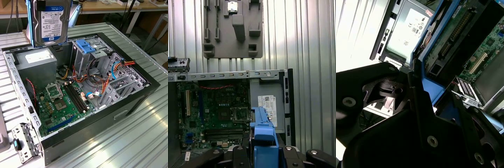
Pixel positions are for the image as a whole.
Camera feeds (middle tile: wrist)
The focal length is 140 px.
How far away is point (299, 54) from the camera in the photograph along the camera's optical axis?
0.50 meters

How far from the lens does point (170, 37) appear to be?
1.614ft

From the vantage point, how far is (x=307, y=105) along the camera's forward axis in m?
0.49

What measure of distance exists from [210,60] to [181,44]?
11.9 cm

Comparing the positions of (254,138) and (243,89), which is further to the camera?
(243,89)

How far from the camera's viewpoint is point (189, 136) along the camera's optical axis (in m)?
0.47

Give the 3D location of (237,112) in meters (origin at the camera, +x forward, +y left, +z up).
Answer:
(0.468, 0.048, -0.096)

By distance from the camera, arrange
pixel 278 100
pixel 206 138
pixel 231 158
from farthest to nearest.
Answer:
1. pixel 206 138
2. pixel 278 100
3. pixel 231 158

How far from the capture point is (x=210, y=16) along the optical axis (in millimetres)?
482

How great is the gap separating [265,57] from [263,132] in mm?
399

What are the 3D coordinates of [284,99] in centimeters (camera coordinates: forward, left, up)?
(32.5, -7.7, -3.7)

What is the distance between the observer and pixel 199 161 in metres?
0.09

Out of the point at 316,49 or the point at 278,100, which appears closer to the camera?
the point at 278,100

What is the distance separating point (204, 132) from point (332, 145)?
18.08 inches

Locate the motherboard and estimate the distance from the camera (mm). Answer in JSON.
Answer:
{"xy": [213, 109], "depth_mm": 470}

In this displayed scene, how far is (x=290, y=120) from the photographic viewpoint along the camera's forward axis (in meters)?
0.32

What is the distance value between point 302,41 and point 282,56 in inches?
3.53

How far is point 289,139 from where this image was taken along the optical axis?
32.4cm
